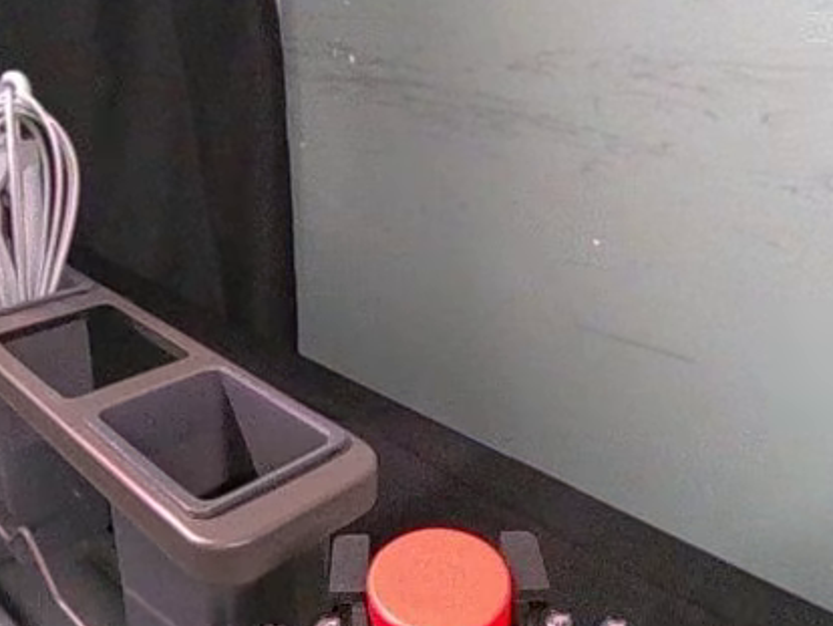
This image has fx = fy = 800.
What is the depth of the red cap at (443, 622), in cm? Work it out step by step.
Physical span ≈ 2.3 cm
Edges: (371, 622), (510, 622)
Span in the image = 510 − 371 = 139 px
Depth = focal length × physical span / span in the image = 800 × 2.3 / 139 = 13.2 cm
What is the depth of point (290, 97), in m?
0.99
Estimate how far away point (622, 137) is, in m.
0.71
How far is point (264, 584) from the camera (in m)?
0.21
